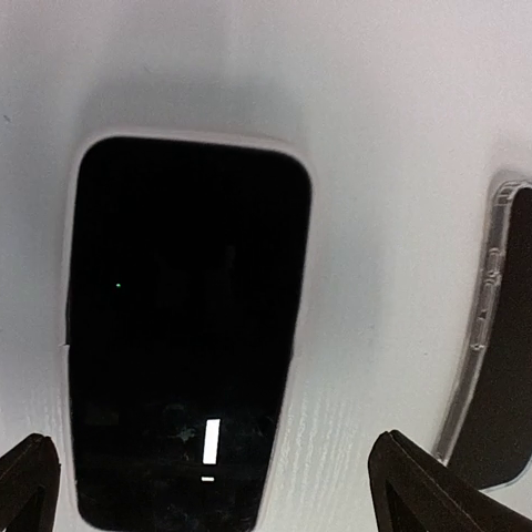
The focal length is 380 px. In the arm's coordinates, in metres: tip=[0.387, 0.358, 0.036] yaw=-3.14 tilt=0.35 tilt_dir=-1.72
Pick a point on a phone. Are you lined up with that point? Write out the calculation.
Phone: pixel (527, 305)
Going straight down, the gripper lands at: (209, 413)
Offset right in the picture: about 0.137 m
Offset up in the picture: about 0.030 m
Picture right, in the arm's axes = (cos(yaw), sin(yaw)) = (cos(-3.14), sin(-3.14)) = (-1.000, -0.002)
Picture up, in the arm's axes = (-sin(yaw), cos(yaw)) = (0.002, -1.000)
Move = offset right * picture right + offset up * picture up = 0.137 * (-1.000, -0.002) + 0.030 * (0.002, -1.000) = (-0.137, -0.030) m
Target = tip + move = (0.387, 0.358) + (-0.137, -0.030) = (0.250, 0.328) m
Length of the move = sqrt((-0.137)^2 + (-0.030)^2) = 0.140 m
Lined up (within 0.02 m)? 0.140 >= 0.02, so no
